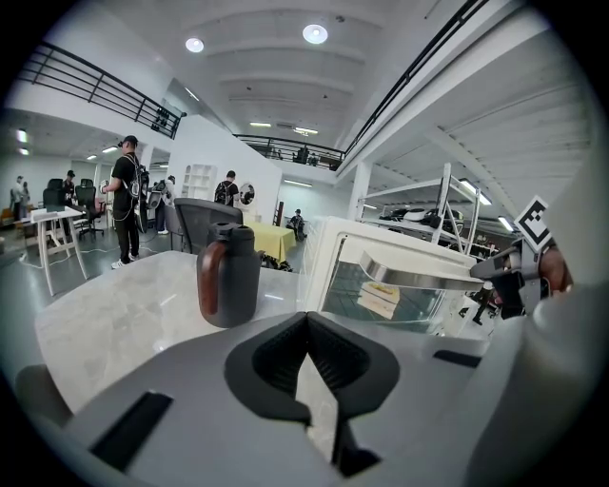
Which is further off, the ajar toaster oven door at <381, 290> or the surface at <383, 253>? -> the ajar toaster oven door at <381, 290>
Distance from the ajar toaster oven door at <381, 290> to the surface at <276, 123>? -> 8.00m
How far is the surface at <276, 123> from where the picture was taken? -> 5.58m
